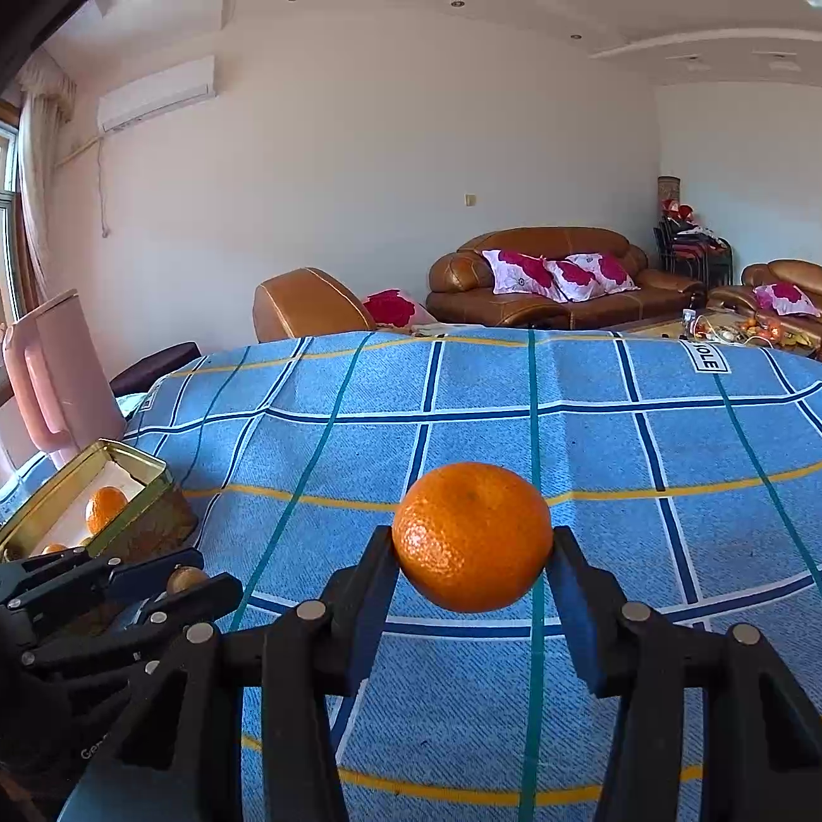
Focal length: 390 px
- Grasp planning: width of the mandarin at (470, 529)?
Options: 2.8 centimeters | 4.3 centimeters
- 4.3 centimeters
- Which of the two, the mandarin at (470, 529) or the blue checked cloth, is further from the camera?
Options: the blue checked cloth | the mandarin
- the blue checked cloth
